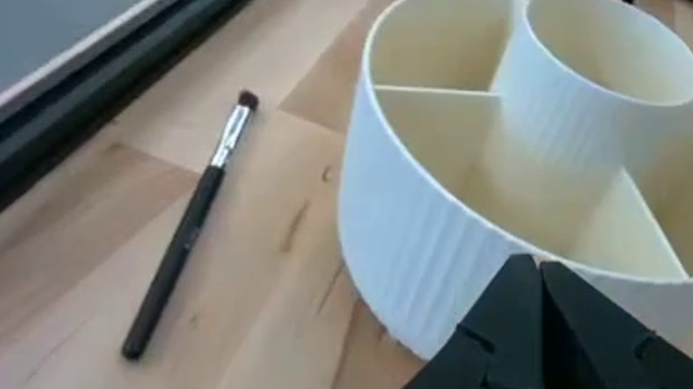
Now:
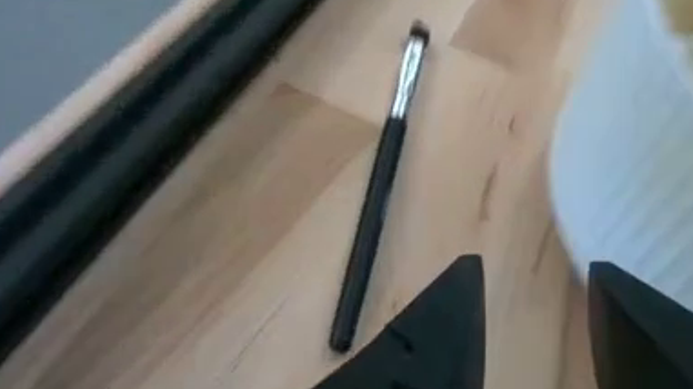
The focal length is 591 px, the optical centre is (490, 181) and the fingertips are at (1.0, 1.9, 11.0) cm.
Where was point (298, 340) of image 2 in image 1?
[97, 351]
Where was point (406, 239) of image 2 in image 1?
[210, 266]
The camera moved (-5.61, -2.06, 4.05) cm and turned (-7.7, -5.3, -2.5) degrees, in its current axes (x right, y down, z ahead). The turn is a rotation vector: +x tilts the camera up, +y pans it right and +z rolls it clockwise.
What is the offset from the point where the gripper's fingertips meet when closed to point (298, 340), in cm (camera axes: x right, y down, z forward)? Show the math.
In image 1: (97, 351)
Lens distortion: small
With the camera's turn undone = (97, 351) rotated by (7.7, 5.3, 2.5) degrees = (176, 246)
Disparity in x = 176 - 298 = -122 px
Pixels from centre = 176 - 490 = -314 px
Depth = (focal length · move right - pixels from centre · move ahead) / disparity = (591 · (-5.61) - (-314) · 4.05) / (-122) = (-3315.51 - (-1271.7)) / (-122) = -2043.81 / (-122) = 16.8 cm
Right of the camera = (x - centre x) · depth / focal length = (298 - 490) · 16.8 / 591 = -5.5 cm
Down from the camera = (y - centre y) · depth / focal length = (340 - 181) · 16.8 / 591 = 4.5 cm
From the fingertips = (right, down, depth) - fingertips = (-5.5, 4.5, 16.8) - (1.0, 1.9, 11.0) = (-6.5, 2.6, 5.8) cm
Would the fingertips close on that exact spot? no
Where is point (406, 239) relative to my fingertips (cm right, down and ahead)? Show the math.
In image 1: (210, 266)
Lens distortion: small
With the camera's turn undone = (210, 266) rotated by (7.7, 5.3, 2.5) degrees = (275, 174)
Disparity in x = 275 - 406 = -131 px
Pixels from centre = 275 - 490 = -215 px
Depth = (focal length · move right - pixels from centre · move ahead) / disparity = (591 · (-5.61) - (-215) · 4.05) / (-131) = (-3315.51 - (-870.75)) / (-131) = -2444.76 / (-131) = 18.7 cm
Right of the camera = (x - centre x) · depth / focal length = (406 - 490) · 18.7 / 591 = -2.7 cm
Down from the camera = (y - centre y) · depth / focal length = (239 - 181) · 18.7 / 591 = 1.8 cm
From the fingertips = (right, down, depth) - fingertips = (-2.7, 1.8, 18.7) - (1.0, 1.9, 11.0) = (-3.7, -0.1, 7.7) cm
Would the fingertips close on that exact spot? no
